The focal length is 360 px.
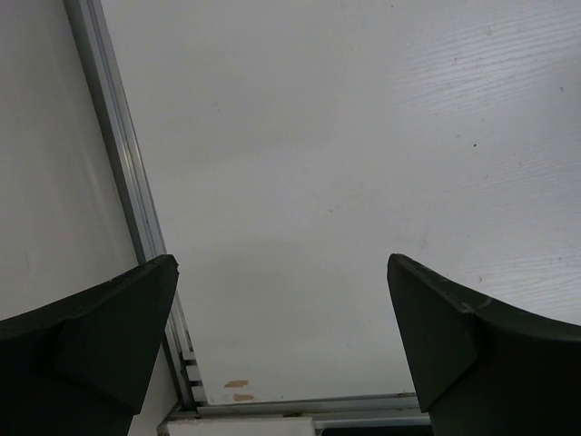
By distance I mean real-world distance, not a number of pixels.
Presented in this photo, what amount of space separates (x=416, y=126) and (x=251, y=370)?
32.3 centimetres

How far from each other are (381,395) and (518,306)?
0.556ft

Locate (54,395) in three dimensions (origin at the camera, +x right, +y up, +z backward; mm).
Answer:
(-52, -37, -76)

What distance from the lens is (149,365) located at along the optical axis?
0.12 m

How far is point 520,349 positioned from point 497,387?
0.01m

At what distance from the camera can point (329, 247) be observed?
0.37m

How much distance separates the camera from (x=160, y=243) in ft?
1.40

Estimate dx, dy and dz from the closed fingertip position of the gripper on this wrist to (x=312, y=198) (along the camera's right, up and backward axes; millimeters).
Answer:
(26, 42, -218)

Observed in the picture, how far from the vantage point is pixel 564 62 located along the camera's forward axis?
0.30 meters

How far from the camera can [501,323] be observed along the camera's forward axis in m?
0.07

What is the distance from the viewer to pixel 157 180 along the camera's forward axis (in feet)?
1.32

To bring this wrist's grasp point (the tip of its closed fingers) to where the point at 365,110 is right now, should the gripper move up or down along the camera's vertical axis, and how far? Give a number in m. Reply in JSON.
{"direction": "up", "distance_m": 0.125}

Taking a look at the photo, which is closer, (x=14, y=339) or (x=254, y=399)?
(x=14, y=339)

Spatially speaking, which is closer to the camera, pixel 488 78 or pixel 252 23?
pixel 488 78

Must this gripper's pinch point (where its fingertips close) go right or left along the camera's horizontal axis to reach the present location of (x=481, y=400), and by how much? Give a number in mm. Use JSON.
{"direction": "right", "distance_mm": 46}

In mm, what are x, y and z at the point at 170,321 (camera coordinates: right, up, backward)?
(-155, -123, -445)

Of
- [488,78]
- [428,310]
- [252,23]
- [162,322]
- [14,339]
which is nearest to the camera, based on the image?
[14,339]

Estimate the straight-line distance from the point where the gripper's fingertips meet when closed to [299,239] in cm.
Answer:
22.9

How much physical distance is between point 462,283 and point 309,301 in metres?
0.16

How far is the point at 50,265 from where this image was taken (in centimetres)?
36.3

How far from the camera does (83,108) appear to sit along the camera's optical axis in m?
0.44

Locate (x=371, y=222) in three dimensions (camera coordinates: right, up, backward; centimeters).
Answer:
(7.9, 0.1, -35.8)

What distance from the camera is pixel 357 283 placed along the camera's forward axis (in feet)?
1.22

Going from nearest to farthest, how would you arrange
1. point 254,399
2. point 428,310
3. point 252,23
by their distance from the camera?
point 428,310
point 252,23
point 254,399

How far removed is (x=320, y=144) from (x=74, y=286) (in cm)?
30.7

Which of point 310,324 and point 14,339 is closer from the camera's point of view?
point 14,339

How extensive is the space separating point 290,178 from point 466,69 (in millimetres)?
191
